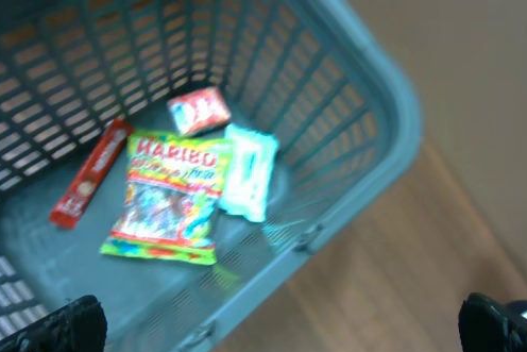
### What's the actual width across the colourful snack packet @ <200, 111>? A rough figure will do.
0.08 metres.

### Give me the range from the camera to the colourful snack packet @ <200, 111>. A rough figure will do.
0.49 metres.

